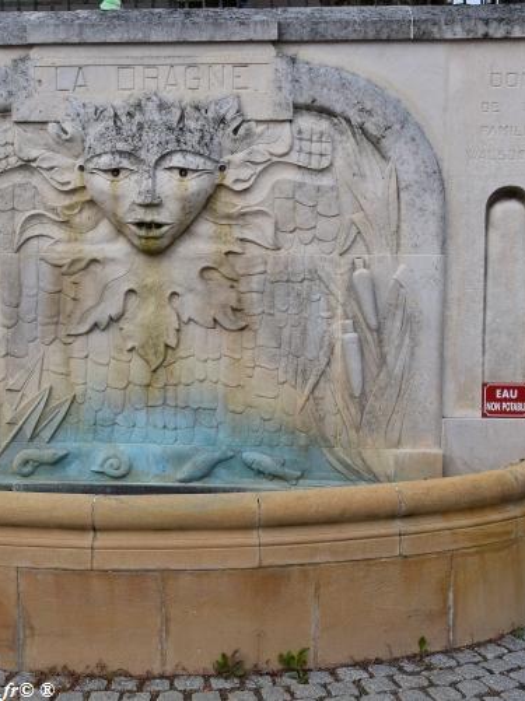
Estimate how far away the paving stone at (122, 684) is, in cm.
474.2
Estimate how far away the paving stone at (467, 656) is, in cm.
500.8
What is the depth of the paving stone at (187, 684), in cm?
473.0
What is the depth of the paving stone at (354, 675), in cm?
482.0
